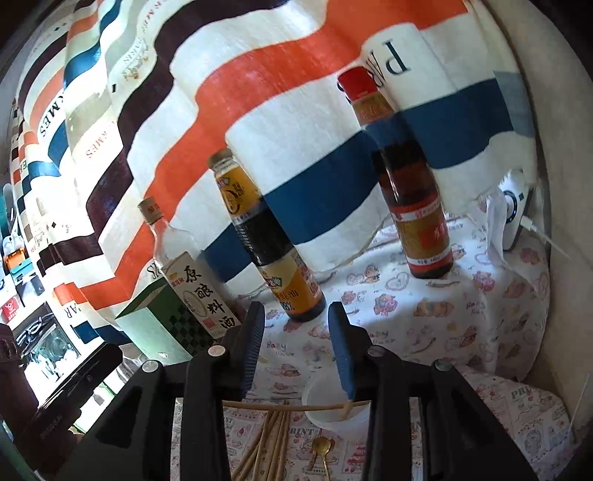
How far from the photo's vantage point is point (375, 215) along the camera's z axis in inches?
9.85

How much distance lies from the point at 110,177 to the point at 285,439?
539mm

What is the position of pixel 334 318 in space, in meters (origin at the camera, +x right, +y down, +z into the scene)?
(0.018, 0.033, 0.106)

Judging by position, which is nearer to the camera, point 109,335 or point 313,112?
point 313,112

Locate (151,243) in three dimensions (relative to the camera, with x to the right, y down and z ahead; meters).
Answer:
(-0.294, -0.012, 0.392)

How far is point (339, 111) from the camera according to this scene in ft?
0.707

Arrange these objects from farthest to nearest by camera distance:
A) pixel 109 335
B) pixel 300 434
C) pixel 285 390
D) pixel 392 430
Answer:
pixel 109 335 > pixel 285 390 > pixel 300 434 > pixel 392 430

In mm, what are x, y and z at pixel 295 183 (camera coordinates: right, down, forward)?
(-1, -63, 210)

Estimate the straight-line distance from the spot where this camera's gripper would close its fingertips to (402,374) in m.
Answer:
0.075

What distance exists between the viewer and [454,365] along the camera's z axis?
24.2cm

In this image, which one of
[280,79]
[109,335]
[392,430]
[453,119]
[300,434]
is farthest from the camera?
[109,335]

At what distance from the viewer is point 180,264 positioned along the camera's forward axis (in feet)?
0.916

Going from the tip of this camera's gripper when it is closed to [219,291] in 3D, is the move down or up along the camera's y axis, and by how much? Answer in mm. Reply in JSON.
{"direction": "down", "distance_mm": 24}

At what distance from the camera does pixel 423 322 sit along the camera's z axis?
8.85 inches

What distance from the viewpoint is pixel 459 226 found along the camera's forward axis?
0.272 meters

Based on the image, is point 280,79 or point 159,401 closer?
point 159,401

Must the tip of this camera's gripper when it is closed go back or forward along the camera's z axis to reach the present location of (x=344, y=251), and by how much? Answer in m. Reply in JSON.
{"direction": "forward", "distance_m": 0.109}

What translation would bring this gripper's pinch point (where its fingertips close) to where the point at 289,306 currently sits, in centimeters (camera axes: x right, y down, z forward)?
(-1.1, 3.9, 16.6)

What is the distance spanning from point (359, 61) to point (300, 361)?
0.381m

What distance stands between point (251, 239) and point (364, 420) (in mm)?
245

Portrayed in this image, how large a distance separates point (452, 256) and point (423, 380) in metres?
0.234

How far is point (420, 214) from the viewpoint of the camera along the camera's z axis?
0.212 meters

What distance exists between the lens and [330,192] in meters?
0.218

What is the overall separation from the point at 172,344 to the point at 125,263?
0.661ft

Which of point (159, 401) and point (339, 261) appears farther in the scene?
point (339, 261)

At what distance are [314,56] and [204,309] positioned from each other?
1.198 ft

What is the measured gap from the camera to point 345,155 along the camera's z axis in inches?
8.63
